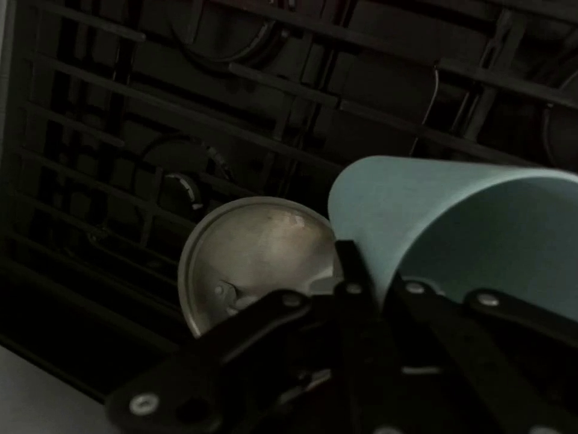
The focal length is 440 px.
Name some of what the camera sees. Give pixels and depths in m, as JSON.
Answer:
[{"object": "cup", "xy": [373, 193], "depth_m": 0.178}]

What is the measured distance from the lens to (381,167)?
0.200m

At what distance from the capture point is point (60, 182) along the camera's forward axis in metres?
0.510

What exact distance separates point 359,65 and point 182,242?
256 millimetres

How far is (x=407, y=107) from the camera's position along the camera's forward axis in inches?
14.73

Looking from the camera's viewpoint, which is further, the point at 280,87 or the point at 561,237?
the point at 280,87

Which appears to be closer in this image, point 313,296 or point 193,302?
point 313,296

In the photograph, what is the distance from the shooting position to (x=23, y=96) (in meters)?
0.478

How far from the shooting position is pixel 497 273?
198mm

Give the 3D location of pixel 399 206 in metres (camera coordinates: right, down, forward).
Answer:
(0.038, -0.004, 0.151)

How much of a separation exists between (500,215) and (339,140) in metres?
0.221

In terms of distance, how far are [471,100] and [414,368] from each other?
30.7 centimetres

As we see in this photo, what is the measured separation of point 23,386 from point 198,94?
33.3cm

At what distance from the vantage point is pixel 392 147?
0.384m

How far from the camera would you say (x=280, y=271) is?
41.0cm

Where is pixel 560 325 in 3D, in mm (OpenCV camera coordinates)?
(67, 27, 110)

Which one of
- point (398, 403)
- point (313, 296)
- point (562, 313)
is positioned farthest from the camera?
point (562, 313)

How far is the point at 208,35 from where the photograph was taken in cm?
42.5
